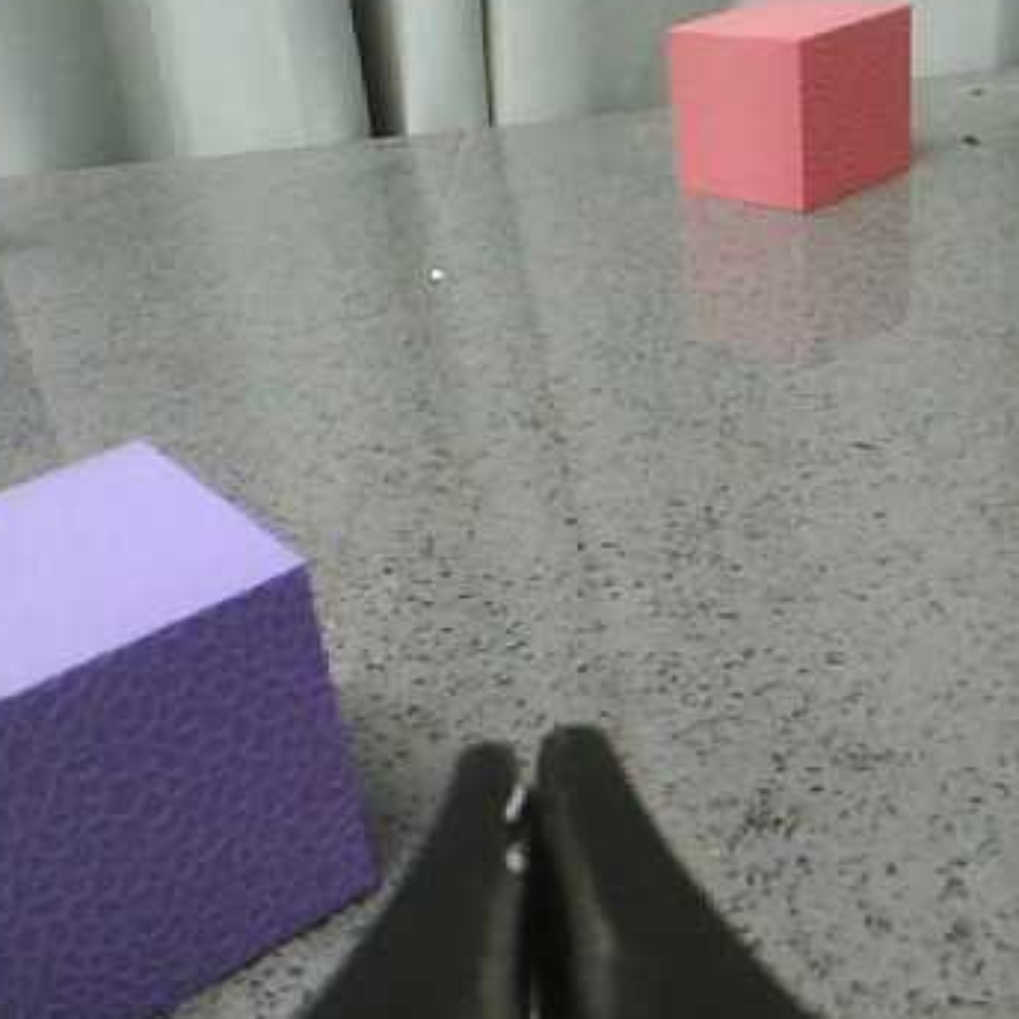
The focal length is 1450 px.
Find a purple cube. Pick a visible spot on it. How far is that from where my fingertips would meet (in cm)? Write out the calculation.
Where the fingertips would meet: pixel (558, 849), depth ≈ 11.7 cm
Purple cube: pixel (75, 736), depth ≈ 19.3 cm
Forward = object depth − fingertip depth = 19.3 − 11.7 = 7.6 cm
Right of the fingertips ≈ -6.2 cm
Down from the fingertips ≈ 0.6 cm
Total distance = √(forward² + right² + down²) = √(7.6² + (-6.2)² + 0.6²) = 9.8 cm
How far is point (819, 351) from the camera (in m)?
0.402
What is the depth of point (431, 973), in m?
0.079
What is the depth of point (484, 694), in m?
0.277
